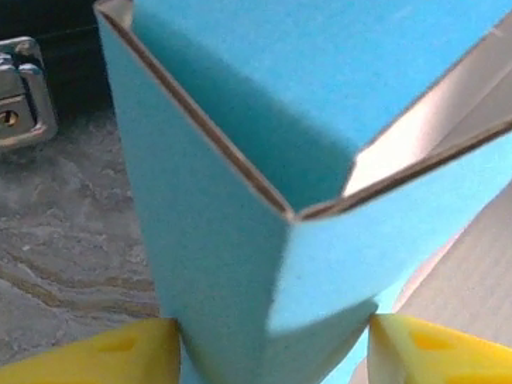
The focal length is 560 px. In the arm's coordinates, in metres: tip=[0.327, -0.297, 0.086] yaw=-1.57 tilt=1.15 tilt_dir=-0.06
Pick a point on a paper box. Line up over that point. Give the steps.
Paper box: at (342, 38)
Spot straight below the gripper: (271, 346)
Gap right in the picture ≈ -0.001 m
Gap up in the picture ≈ 0.009 m
Picture right, in the arm's axes = (cos(yaw), sin(yaw)) = (cos(-1.57), sin(-1.57)) = (0.001, -1.000)
Picture up, in the arm's axes = (-sin(yaw), cos(yaw)) = (1.000, 0.001)
Move = gap right × picture right + gap up × picture up = -0.001 × (0.001, -1.000) + 0.009 × (1.000, 0.001) = (0.009, 0.001) m
Goal = tip + move = (0.327, -0.297) + (0.009, 0.001) = (0.336, -0.296) m
Length of the move = √(0.009² + 0.001²) = 0.009 m
Lined up before the move (within 0.02 m)? 0.009 < 0.02, so yes
